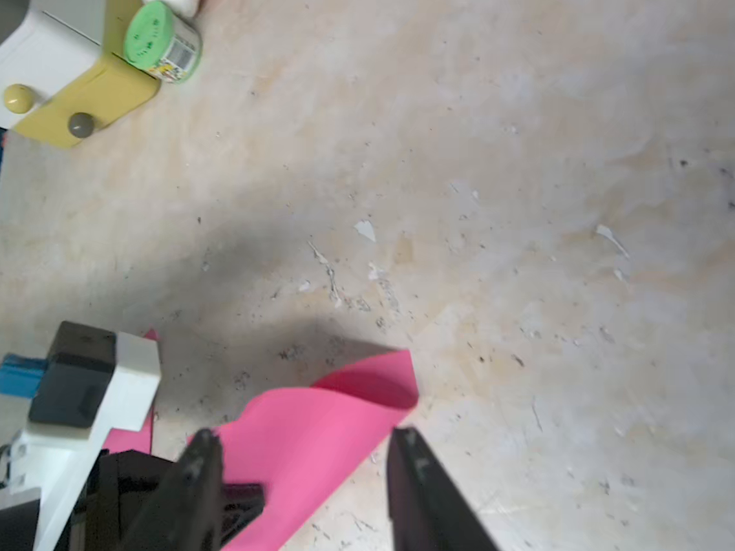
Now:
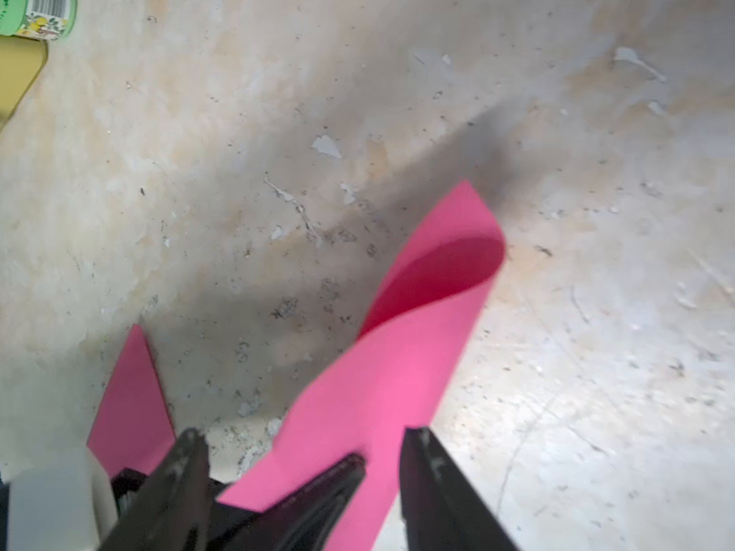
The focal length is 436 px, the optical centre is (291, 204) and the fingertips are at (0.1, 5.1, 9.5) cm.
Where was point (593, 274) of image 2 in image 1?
[552, 390]
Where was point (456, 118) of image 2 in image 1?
[473, 239]
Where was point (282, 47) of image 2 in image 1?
[352, 146]
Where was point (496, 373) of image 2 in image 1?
[458, 455]
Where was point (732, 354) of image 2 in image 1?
[648, 484]
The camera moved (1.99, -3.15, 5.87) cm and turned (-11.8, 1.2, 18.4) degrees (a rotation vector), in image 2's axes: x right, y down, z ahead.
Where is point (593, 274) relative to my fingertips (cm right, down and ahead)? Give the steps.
Match in image 1: (552, 390)
Lens distortion: small, but non-square pixels can throw off triangulation
Depth by eye ~ 18.5 cm
Right of the camera ~ 12.8 cm
Down from the camera ~ 2.8 cm
Offset = (right, down, depth) - fingertips = (12.8, 2.8, 18.5) - (0.1, 5.1, 9.5) = (12.7, -2.3, 9.0) cm
Between the fingers? no
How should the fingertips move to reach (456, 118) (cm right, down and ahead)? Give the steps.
Match in image 1: (473, 239)
Lens distortion: small, but non-square pixels can throw off triangulation
Depth by eye ~ 20.9 cm
Right of the camera ~ 7.9 cm
Down from the camera ~ -3.8 cm
Offset = (right, down, depth) - fingertips = (7.9, -3.8, 20.9) - (0.1, 5.1, 9.5) = (7.8, -8.9, 11.4) cm
Between the fingers? no
